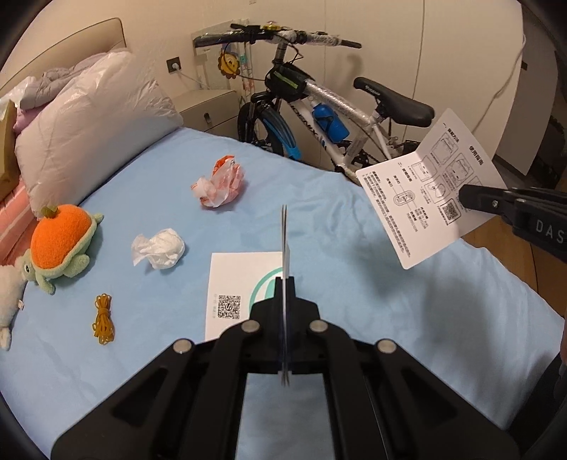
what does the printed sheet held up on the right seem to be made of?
it looks like it's made of paper or thin card.
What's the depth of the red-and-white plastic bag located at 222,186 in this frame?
The z-distance from the camera to the red-and-white plastic bag located at 222,186 is 308mm.
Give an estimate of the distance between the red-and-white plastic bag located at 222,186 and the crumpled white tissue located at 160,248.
Taking depth into account, the red-and-white plastic bag located at 222,186 and the crumpled white tissue located at 160,248 are 127mm apart.
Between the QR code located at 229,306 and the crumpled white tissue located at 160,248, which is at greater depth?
Of the QR code located at 229,306 and the crumpled white tissue located at 160,248, the one with the larger depth is the crumpled white tissue.
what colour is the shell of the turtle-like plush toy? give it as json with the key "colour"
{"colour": "orange"}
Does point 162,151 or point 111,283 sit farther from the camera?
In this photo, of point 162,151 and point 111,283, the more distant one is point 162,151.
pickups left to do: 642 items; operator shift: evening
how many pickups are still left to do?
there are 642 items left to pick up.
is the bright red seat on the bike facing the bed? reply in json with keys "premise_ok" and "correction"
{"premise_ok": false, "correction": "the bike's seat is black, not bright red"}
